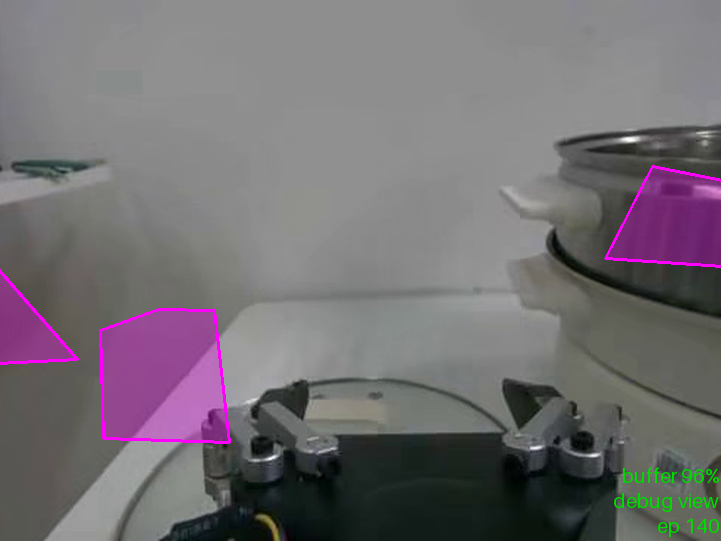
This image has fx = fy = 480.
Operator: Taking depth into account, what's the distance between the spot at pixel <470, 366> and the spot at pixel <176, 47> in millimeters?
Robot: 533 mm
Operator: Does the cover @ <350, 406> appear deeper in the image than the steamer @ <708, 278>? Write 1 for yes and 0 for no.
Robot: 1
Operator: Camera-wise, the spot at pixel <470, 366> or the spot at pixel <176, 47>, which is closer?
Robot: the spot at pixel <470, 366>
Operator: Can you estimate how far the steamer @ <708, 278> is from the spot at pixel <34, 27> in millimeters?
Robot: 787 mm
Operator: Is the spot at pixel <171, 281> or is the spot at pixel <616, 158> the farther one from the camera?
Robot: the spot at pixel <171, 281>
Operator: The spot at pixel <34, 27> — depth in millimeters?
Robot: 639 mm
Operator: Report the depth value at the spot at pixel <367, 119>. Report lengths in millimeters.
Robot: 622 mm
